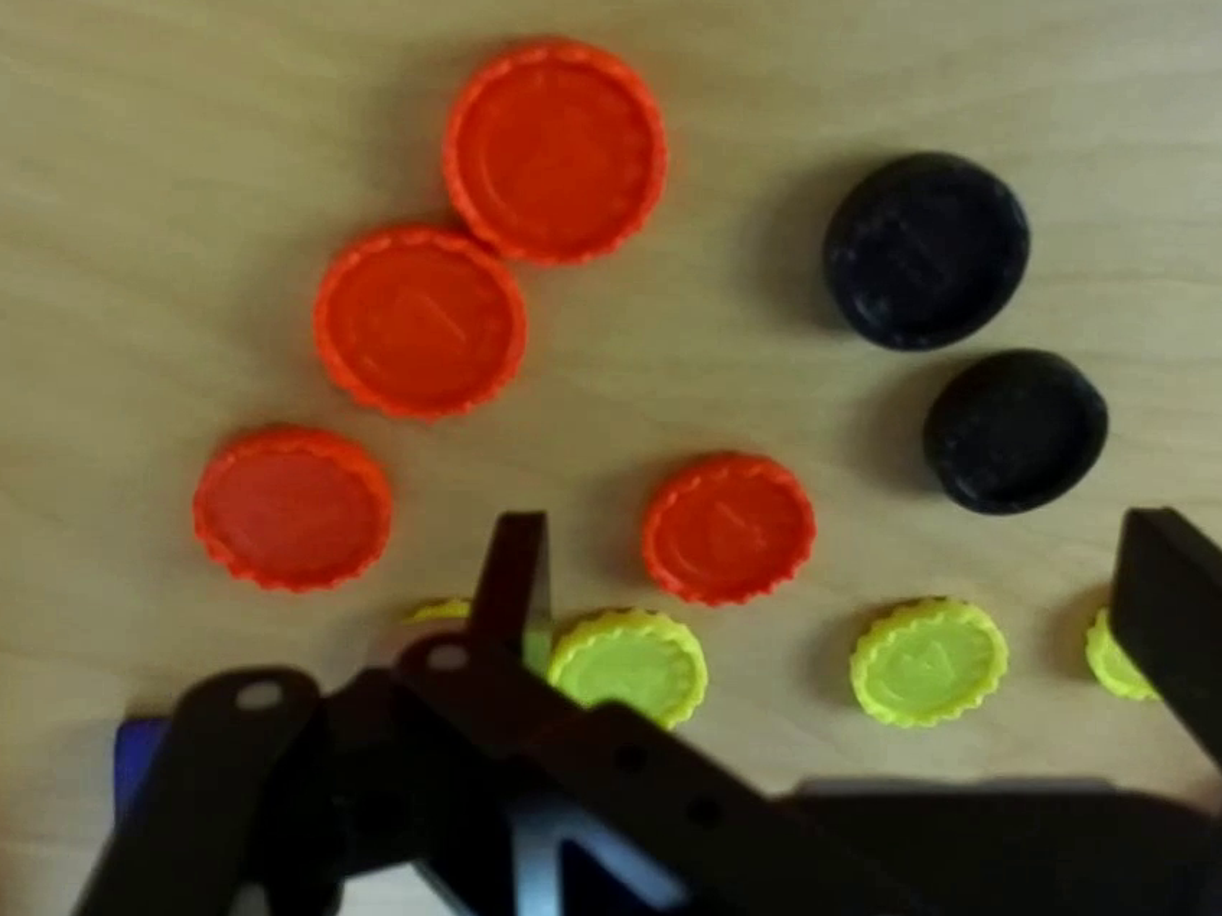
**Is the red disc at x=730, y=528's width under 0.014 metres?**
No

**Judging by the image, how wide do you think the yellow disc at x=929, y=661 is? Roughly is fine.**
0.03 metres

